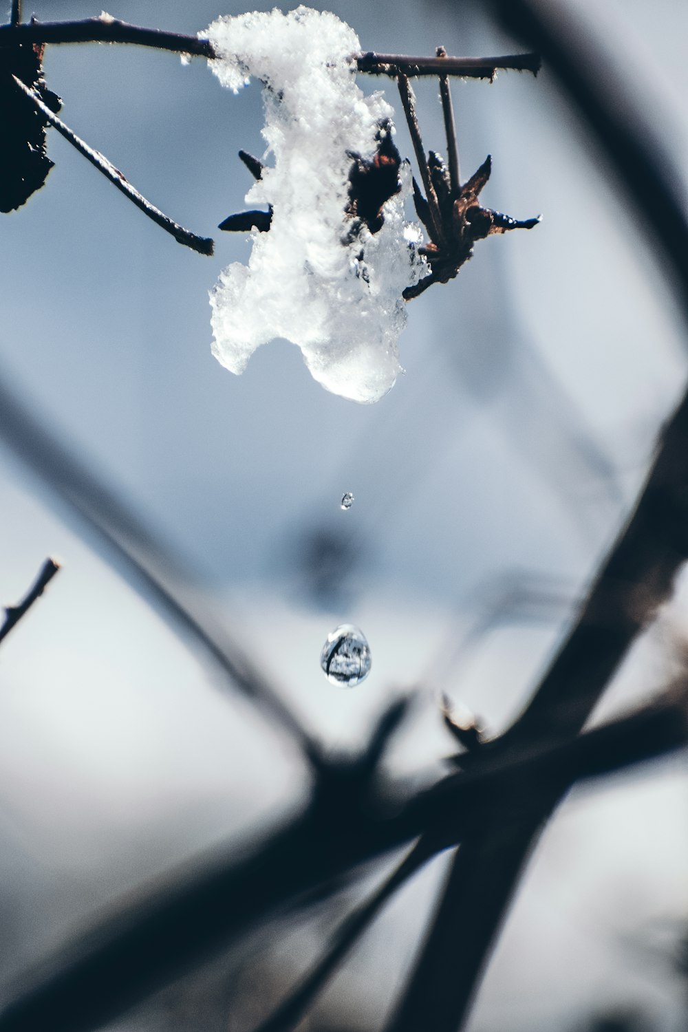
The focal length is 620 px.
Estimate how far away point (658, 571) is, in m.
0.05
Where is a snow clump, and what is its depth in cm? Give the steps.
Location: (309, 210)
Opposite edges: (291, 12), (338, 393)
Span in pixels = sqrt((338 - 291)^2 + (393 - 12)^2) = 384 px
Real span ≈ 2.7 cm
Depth = focal length * real span / span in pixels = 620 * 2.7 / 384 = 4.4 cm
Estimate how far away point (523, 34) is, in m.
0.04
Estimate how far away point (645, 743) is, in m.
0.04
